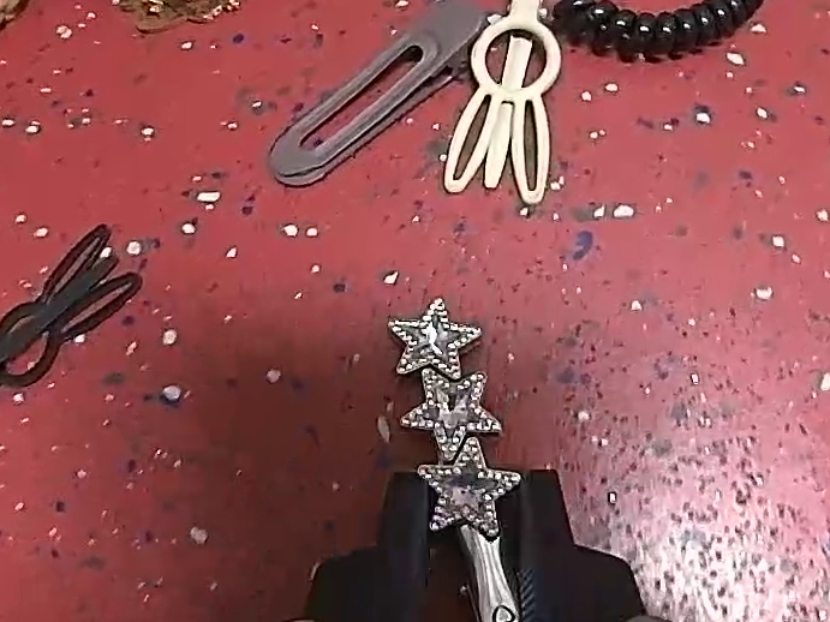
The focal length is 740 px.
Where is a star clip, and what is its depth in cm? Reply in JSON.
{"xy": [449, 416], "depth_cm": 13.6}
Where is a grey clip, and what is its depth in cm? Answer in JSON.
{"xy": [442, 36], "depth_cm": 15.6}
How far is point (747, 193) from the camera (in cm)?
15.0
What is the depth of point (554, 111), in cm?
15.8
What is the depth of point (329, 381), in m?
0.144
